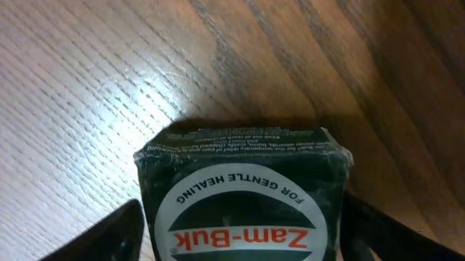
> Relative to the claw's center line in the wrist camera, how far up or down is the Zam-Buk box at (243,196)? Reply in plain English.
In the end effector frame, the vertical misalignment between the approach axis and the Zam-Buk box at (243,196) is 0.024 metres up.
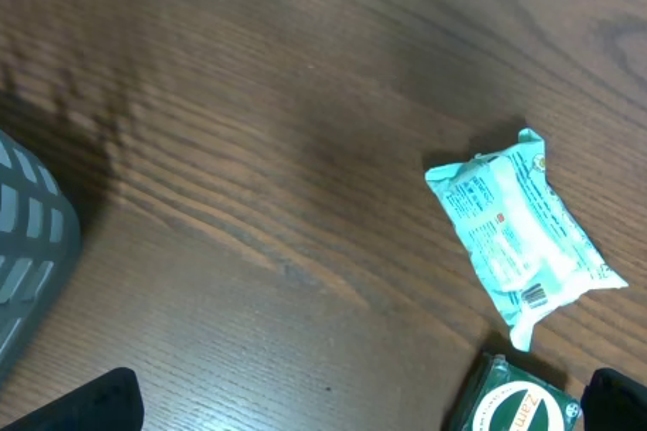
> Relative to the claw's center line in the wrist camera, how far up or down is the green sachet at (511,430)? Reply in plain English.
In the end effector frame, the vertical misalignment between the approach axis and the green sachet at (511,430) is 0.148 metres down.
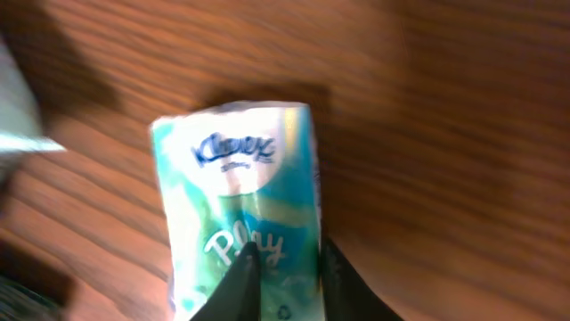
> Relative to the claw's center line in the wrist camera, how far up or down is the green-and-white Kleenex tissue pack at (236,169)? Reply in plain English.
In the end effector frame, the vertical misalignment between the approach axis and the green-and-white Kleenex tissue pack at (236,169) is 0.031 metres up.
